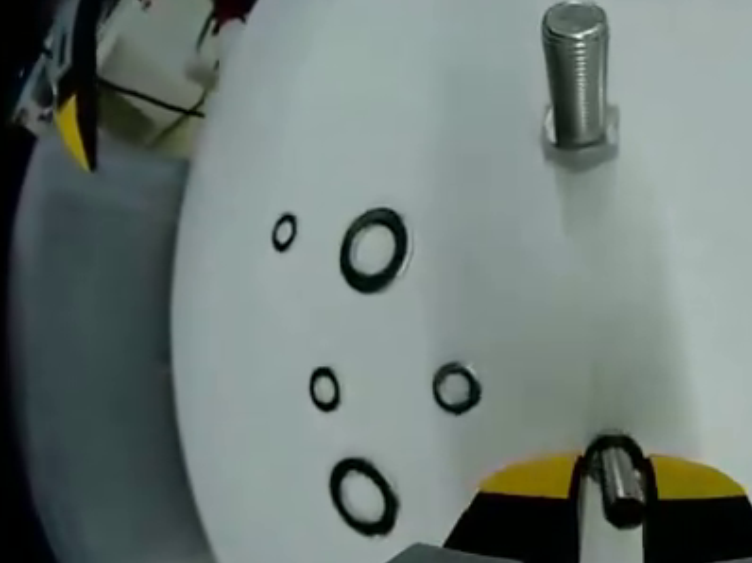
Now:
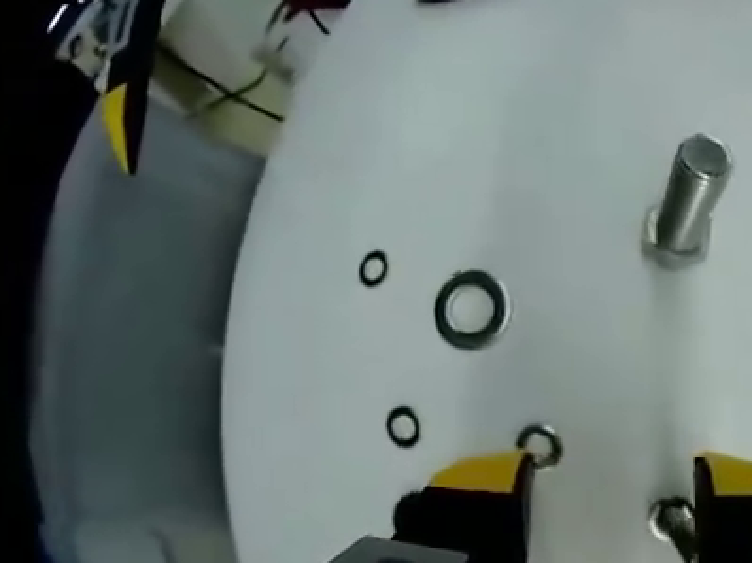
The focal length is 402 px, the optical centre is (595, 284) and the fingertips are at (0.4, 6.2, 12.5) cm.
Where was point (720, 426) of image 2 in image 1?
[657, 342]
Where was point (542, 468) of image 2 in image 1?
[461, 414]
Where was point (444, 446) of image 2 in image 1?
[363, 404]
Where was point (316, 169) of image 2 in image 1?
[233, 151]
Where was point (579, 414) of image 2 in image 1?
[495, 346]
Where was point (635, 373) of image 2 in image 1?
[551, 290]
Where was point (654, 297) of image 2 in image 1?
[563, 204]
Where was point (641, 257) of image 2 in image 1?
[544, 162]
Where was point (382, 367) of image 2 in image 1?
[299, 332]
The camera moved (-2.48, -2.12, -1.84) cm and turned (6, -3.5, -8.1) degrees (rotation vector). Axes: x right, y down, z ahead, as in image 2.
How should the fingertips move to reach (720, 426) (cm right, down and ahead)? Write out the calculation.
Same point in image 1: (657, 342)
Lens distortion: too large to triangulate
Depth: about 15.5 cm
Right of the camera: about 5.2 cm
Down from the camera: about 5.9 cm
Offset = (right, down, depth) - fingertips = (5.2, 5.9, 15.5) - (0.4, 6.2, 12.5) = (4.8, -0.3, 3.0) cm
If I closed now, would that point be between the fingertips? no
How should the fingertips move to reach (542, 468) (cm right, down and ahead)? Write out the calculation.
Same point in image 1: (461, 414)
Lens distortion: too large to triangulate
Depth: about 15.1 cm
Right of the camera: about -2.2 cm
Down from the camera: about 7.6 cm
Offset = (right, down, depth) - fingertips = (-2.2, 7.6, 15.1) - (0.4, 6.2, 12.5) = (-2.6, 1.4, 2.6) cm
If I closed now, would that point be between the fingertips? no
